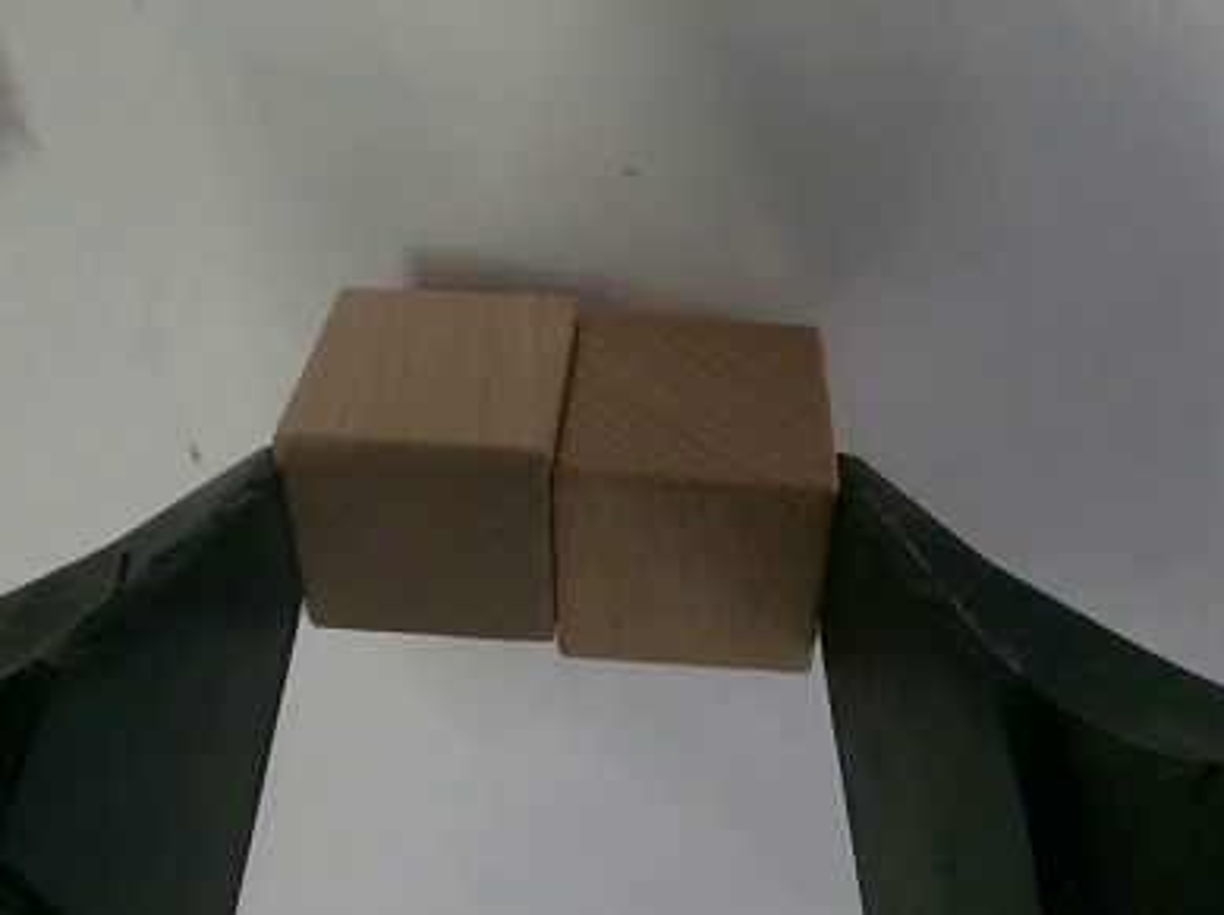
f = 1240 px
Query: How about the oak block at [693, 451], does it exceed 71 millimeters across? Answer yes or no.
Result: no
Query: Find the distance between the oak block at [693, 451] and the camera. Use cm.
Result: 13.5
